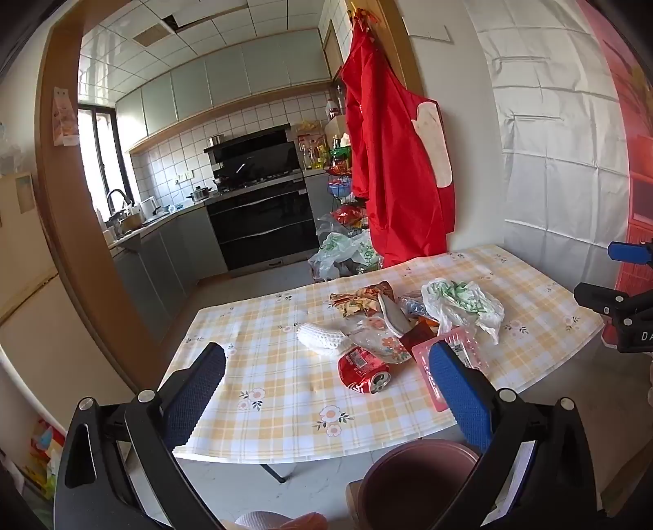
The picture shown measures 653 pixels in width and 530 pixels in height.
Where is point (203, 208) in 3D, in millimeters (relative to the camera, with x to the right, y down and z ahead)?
(-1074, -553, 1996)

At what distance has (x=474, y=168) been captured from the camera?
2.429 feet

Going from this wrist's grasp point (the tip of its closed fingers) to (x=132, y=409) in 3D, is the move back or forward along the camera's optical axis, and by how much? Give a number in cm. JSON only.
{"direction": "back", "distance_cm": 7.4}

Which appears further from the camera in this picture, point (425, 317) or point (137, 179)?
point (137, 179)

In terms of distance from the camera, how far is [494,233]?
33.80 inches

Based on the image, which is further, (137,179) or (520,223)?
(137,179)

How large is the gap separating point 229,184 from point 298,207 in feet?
2.372

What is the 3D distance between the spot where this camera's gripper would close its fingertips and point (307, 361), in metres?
0.458

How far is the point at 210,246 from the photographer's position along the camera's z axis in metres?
2.158

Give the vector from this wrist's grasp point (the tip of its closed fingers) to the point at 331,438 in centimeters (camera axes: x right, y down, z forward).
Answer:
(1.2, 25.8, 23.7)

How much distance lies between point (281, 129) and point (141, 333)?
216.7 cm

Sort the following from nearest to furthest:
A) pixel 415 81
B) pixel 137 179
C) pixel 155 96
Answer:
pixel 415 81 → pixel 155 96 → pixel 137 179

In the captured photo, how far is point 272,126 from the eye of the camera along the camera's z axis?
7.424ft

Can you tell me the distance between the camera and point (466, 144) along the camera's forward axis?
0.702 metres

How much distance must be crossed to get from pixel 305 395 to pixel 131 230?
2.204 metres

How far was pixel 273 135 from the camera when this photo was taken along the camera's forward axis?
7.323 ft

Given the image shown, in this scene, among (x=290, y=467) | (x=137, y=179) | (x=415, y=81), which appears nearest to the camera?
(x=415, y=81)

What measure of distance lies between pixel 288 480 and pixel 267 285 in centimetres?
157.0

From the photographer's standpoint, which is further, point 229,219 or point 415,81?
point 229,219

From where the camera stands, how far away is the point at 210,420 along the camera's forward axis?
16.82 inches

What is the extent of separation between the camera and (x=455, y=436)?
0.668 metres

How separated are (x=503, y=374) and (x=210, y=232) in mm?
2289

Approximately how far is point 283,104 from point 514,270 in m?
2.538

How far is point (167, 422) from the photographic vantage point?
6.3 centimetres

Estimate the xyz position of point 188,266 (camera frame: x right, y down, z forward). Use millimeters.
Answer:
(-1258, -46, 2079)

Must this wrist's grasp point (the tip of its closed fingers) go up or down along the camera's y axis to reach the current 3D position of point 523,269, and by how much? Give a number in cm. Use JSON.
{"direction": "up", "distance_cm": 4.0}

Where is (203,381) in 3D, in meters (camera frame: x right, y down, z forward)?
(-0.052, 0.047, 0.091)
